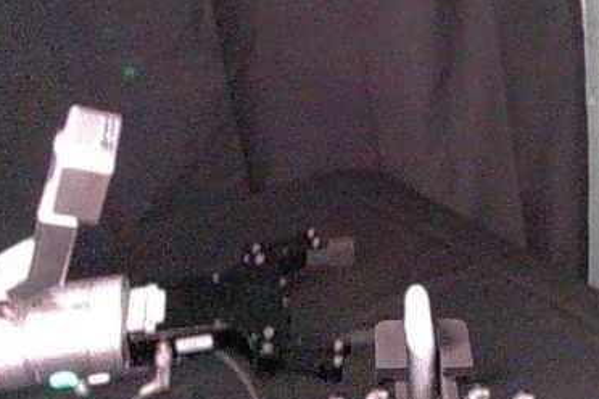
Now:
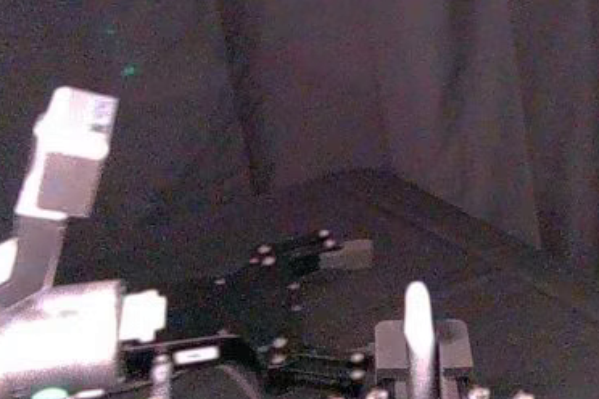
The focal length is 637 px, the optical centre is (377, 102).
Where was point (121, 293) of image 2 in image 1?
[126, 287]
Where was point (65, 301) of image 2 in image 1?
[76, 295]
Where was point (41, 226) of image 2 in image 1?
[57, 230]
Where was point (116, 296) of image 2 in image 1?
[122, 290]
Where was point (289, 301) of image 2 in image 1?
[278, 295]
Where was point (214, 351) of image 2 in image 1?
[210, 340]
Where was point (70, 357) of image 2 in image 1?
[81, 345]
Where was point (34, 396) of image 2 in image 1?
[50, 380]
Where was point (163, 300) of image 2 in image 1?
[163, 293]
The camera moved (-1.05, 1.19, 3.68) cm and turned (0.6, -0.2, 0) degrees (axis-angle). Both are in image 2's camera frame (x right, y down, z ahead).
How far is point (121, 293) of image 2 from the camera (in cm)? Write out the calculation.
Match in image 1: (126, 287)
Lens distortion: small
Without the rotation = (126, 287) rotated by (-0.6, 0.2, 0) degrees = (128, 294)
Parallax in x = 128 - 121 = 7 px, too small to triangulate
Depth by eye: about 35.3 cm
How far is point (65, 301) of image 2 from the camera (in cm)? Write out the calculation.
Match in image 1: (76, 295)
Lens distortion: small
Without the rotation = (76, 295) rotated by (-0.6, 0.2, 0) degrees = (78, 302)
Parallax in x = 78 - 65 = 13 px
Pixels from centre = 78 - 377 = -299 px
Depth = (focal length * move right - pixels from centre * move ahead) / parallax = (637 * (-1.05) - (-299) * 3.68) / 13 = (-668.85 - (-1100.32)) / 13 = 431.47 / 13 = 33.2 cm
